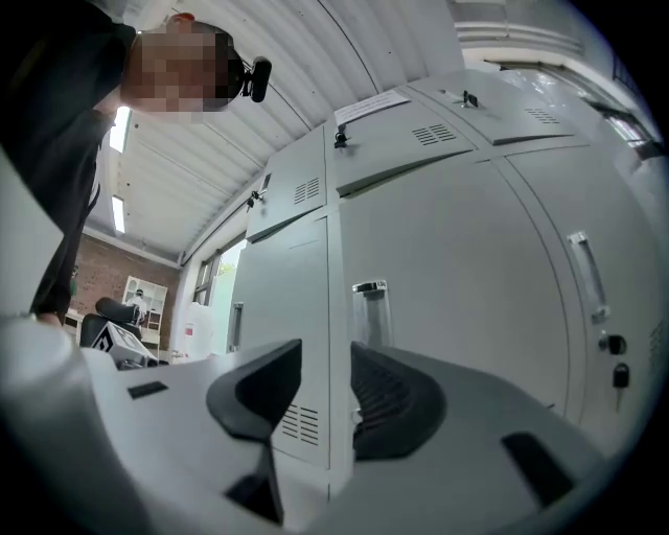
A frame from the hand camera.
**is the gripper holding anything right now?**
no, the black fingers are open with nothing between them.

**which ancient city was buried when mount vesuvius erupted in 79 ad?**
pompeii

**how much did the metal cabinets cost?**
i can't tell the price of the cabinets from a photo.

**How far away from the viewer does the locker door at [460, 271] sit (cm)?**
14.5

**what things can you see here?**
grey lockers, keys, handles, a person, ceiling lights, a brick wall, white shelves, gripper fingers

